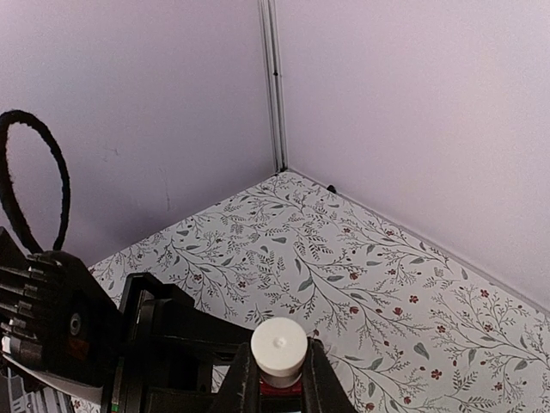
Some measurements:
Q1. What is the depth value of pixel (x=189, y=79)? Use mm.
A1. 619 millimeters

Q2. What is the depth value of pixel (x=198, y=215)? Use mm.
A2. 702 millimeters

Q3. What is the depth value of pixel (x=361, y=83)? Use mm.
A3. 554 millimeters

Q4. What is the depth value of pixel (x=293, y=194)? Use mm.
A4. 742 millimeters

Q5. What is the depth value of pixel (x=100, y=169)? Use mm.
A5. 572 millimeters

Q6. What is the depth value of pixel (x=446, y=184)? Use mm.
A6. 492 millimeters

